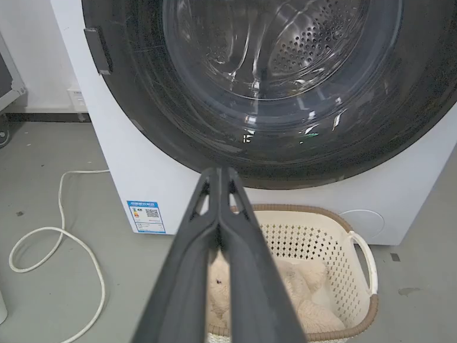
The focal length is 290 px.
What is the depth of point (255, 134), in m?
0.47
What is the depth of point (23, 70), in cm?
108.3
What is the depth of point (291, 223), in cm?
58.9
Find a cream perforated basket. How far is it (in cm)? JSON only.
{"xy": [307, 233], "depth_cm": 59.2}
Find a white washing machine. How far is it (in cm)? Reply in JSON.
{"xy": [291, 67], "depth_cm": 44.8}
